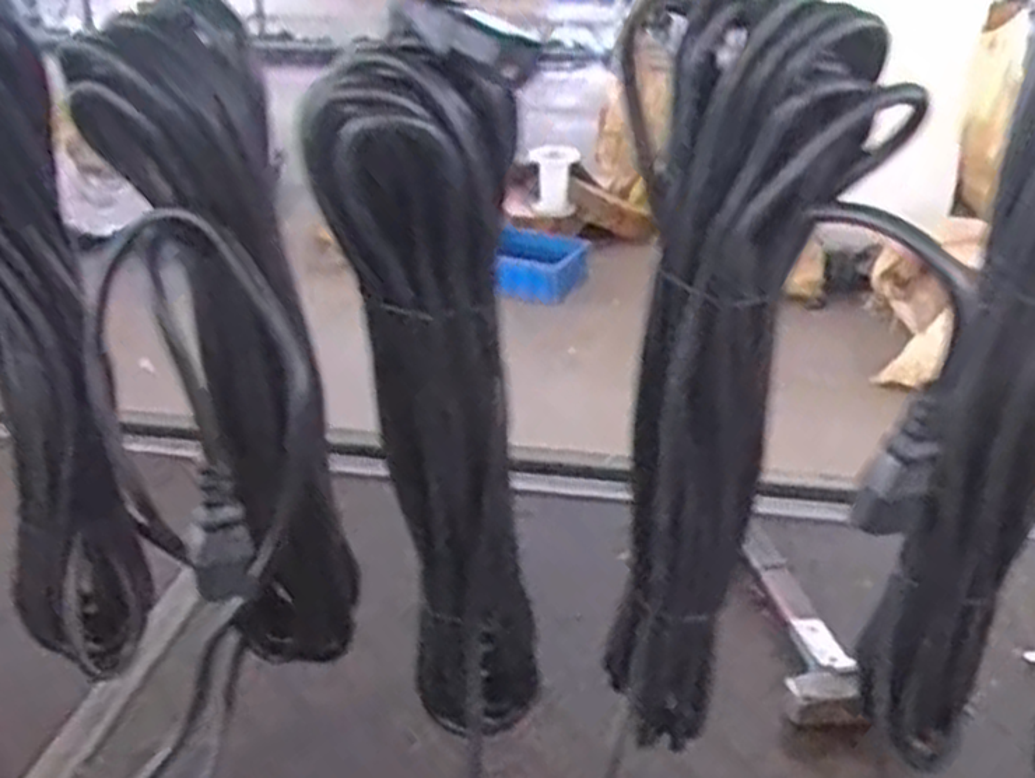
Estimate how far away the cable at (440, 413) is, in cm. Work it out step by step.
Edges: (405, 35), (431, 716)
Real size ≈ 29.2 cm
Size in the image = √((431 - 405)² + (716 - 35)²) = 681 px
Focal length ≈ 1090 px
Depth = focal length · real size / size in the image = 1090 · 29.2 / 681 = 46.7 cm
